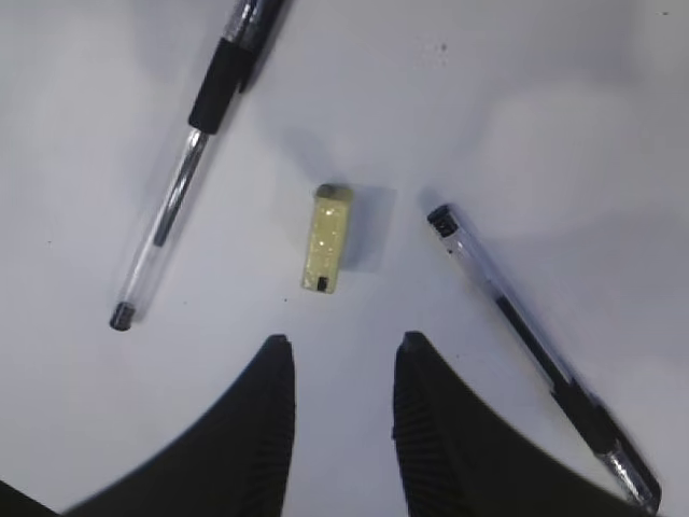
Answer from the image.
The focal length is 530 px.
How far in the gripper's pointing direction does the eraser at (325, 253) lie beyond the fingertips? 5.4 cm
